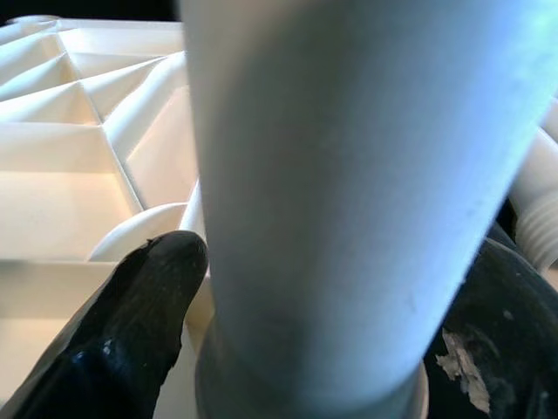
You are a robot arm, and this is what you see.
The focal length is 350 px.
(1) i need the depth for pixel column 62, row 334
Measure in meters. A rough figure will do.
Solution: 0.06 m or so.
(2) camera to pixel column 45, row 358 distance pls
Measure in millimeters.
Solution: Pixel column 45, row 358 sits about 58 mm away.
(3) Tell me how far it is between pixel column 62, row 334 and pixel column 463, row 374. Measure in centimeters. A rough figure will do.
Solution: They're about 8 cm apart.
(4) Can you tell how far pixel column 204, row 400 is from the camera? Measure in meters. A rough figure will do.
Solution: Estimated at 0.08 m.
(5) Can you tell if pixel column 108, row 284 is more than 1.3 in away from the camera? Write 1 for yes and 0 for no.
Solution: 1
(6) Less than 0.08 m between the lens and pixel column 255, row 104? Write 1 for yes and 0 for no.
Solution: 1
